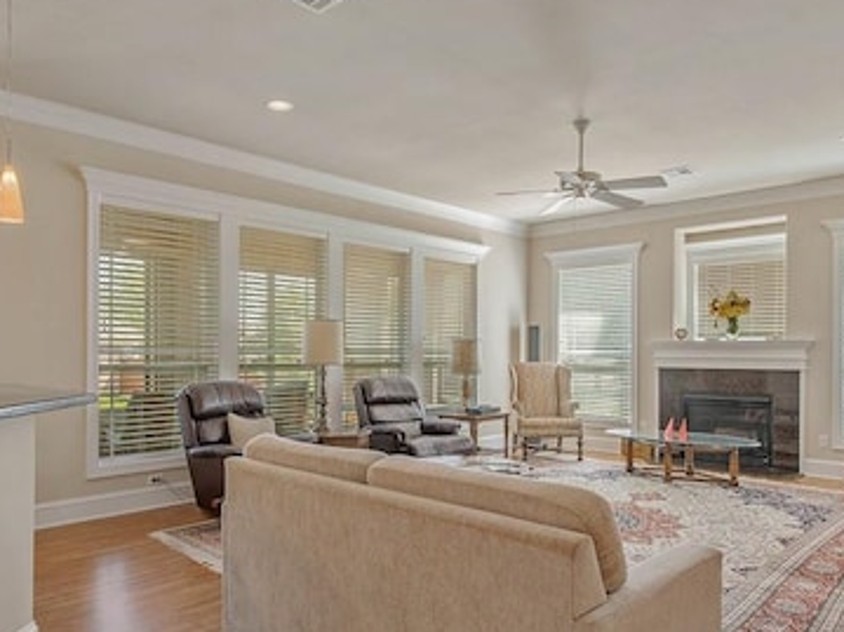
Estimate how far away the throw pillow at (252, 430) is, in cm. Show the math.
Endpoints: (228, 431), (275, 431)
Real size ≈ 33.3 cm
Size in the image = 275 − 228 = 47 px
Focal length ≈ 680 px
Depth = focal length × real size / size in the image = 680 × 33.3 / 47 = 481.8 cm
